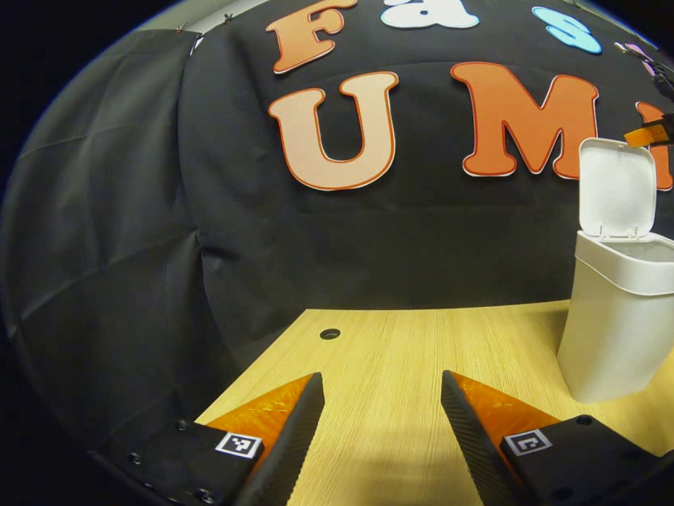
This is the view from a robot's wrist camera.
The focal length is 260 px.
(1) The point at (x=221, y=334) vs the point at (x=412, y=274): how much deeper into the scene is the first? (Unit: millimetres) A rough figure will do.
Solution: 95 millimeters
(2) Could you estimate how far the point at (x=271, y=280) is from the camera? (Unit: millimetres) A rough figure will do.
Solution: 715 millimeters
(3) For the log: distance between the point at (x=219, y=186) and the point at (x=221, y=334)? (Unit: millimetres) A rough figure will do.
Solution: 478 millimeters
